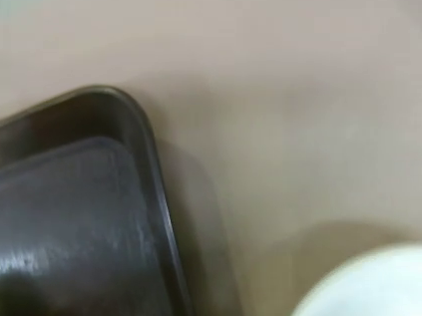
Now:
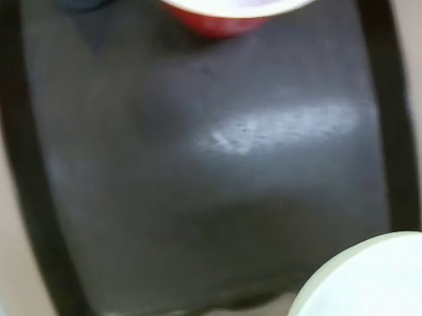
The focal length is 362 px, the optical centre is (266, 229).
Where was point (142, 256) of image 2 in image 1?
out of view
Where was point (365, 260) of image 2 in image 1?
moved
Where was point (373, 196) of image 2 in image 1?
out of view
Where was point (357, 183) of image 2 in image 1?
out of view
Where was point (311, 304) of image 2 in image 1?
moved
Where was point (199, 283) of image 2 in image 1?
out of view
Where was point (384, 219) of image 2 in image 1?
out of view
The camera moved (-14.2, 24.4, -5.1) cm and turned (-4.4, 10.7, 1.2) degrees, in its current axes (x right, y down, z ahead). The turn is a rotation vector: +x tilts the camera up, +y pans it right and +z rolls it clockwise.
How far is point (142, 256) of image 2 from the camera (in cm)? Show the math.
Same point in image 1: out of view, so can't triangulate
Depth ≈ 25.2 cm
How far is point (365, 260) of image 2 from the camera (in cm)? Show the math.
Same point in image 1: it moved, so can't triangulate
Depth ≈ 13.4 cm
